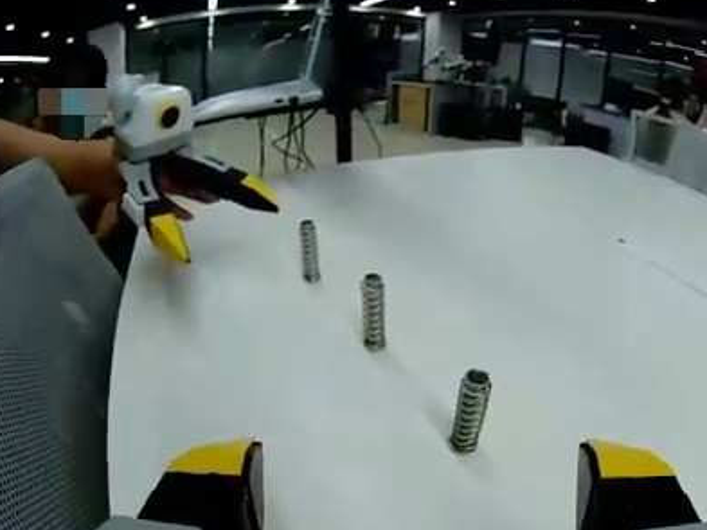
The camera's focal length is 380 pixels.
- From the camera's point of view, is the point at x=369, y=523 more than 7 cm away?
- yes
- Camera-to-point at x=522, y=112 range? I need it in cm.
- roughly 456.0 cm
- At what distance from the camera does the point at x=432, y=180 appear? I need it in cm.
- roughly 65.1 cm
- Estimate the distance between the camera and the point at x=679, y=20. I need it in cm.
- roughly 271.0 cm
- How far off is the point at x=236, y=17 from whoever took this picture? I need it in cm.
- roughly 447.9 cm
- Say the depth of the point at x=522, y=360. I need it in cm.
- roughly 25.1 cm
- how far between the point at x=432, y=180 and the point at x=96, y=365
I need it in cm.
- roughly 57.8 cm
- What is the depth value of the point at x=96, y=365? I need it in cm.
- roughly 28.8 cm
